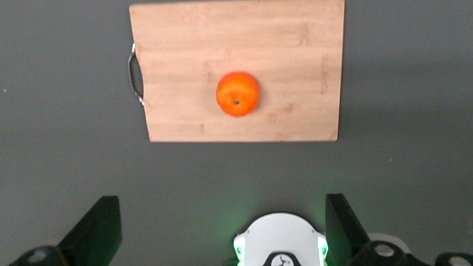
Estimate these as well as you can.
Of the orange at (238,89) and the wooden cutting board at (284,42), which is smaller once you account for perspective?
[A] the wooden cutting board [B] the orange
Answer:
B
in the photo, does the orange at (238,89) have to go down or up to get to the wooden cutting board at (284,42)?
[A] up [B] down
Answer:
A
